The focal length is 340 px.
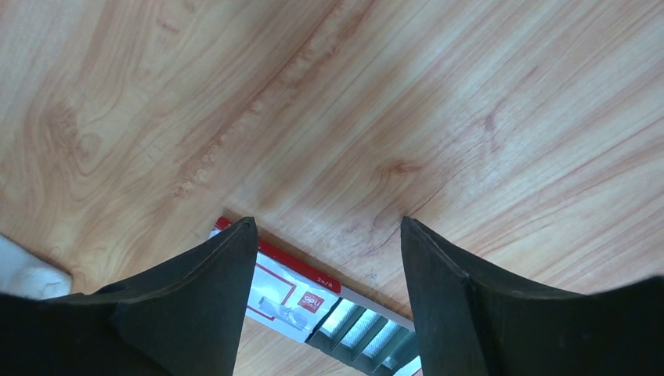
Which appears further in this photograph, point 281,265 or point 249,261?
point 281,265

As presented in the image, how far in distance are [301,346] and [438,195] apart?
0.382 feet

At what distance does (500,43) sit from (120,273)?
0.705ft

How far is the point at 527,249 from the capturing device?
6.01 inches

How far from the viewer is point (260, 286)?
164 millimetres

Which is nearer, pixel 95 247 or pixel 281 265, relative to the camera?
pixel 281 265

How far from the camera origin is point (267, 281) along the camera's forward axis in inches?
6.39

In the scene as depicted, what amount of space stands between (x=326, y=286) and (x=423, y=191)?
64 millimetres

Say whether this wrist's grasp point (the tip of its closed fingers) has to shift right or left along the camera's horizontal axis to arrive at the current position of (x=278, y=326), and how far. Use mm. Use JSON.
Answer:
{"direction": "left", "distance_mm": 20}

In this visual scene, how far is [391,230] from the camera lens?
15.7 cm

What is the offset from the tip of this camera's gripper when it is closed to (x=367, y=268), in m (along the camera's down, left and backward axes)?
(0.022, -0.025, -0.016)

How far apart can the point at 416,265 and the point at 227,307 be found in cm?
6.5

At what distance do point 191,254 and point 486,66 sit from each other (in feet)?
0.404

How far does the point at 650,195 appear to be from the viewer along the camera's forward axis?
0.452 ft

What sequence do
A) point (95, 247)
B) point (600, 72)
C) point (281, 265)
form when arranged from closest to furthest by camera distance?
point (600, 72), point (281, 265), point (95, 247)

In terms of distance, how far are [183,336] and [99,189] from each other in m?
0.125

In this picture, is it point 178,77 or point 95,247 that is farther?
point 95,247

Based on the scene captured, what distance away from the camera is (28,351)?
0.042 m

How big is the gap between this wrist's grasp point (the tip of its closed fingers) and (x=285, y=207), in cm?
1.9

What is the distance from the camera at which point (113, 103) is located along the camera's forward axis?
0.148m

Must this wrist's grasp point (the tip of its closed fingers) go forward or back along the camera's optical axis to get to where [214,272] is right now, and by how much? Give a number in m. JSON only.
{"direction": "back", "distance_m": 0.055}

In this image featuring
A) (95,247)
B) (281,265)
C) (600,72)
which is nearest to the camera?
(600,72)

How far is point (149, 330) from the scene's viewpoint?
0.062 m

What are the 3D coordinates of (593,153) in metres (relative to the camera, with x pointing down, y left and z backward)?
(-0.013, -0.107, -0.134)

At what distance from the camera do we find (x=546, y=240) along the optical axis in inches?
5.90

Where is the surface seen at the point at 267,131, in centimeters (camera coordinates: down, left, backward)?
(-2.4, 2.6, -14.5)

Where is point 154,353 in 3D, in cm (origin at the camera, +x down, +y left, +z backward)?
(3.2, 3.4, -6.4)
